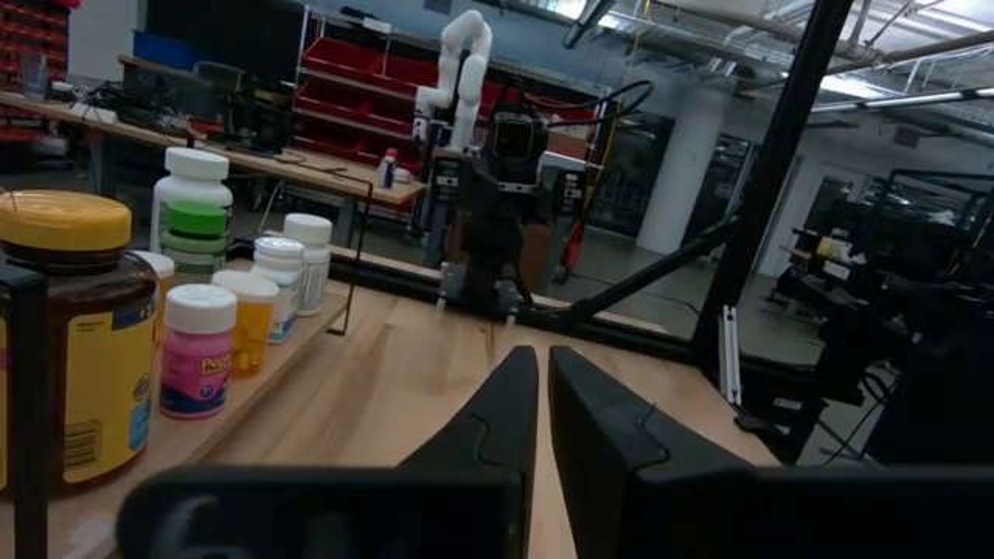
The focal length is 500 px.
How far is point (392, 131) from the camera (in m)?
3.238
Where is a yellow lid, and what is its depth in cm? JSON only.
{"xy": [53, 219], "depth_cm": 20.9}
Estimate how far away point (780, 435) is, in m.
0.607
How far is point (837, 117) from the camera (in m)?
4.542
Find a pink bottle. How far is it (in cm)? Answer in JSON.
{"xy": [202, 305], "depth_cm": 29.4}
